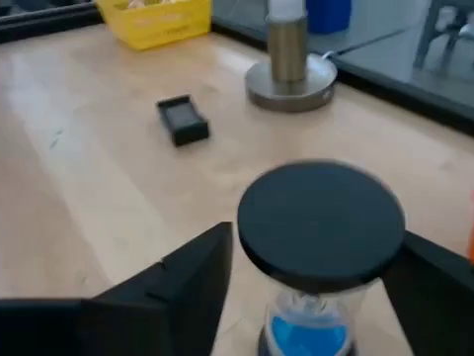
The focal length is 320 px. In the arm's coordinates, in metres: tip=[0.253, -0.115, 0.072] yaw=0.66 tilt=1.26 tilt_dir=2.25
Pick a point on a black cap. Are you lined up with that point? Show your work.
Black cap: pixel (319, 222)
Where the gripper would land if it went straight down: (303, 234)
Offset right in the picture ≈ 0.003 m
Offset up in the picture ≈ -0.017 m, after correcting for the viewing angle (in raw pixels, the point is above the landing spot)
Picture right, in the arm's axes = (cos(yaw), sin(yaw)) = (cos(0.66), sin(0.66)) = (0.790, 0.613)
Picture up, in the arm's axes = (-sin(yaw), cos(yaw)) = (-0.613, 0.790)
Move = offset right * picture right + offset up * picture up = 0.003 * (0.790, 0.613) + (-0.017) * (-0.613, 0.790) = (0.013, -0.012) m
Goal = tip + move = (0.253, -0.115) + (0.013, -0.012) = (0.266, -0.127) m
Length of the move = sqrt(0.013^2 + (-0.012)^2) = 0.018 m
Lined up (within 0.02 m)? 0.018 < 0.02, so yes
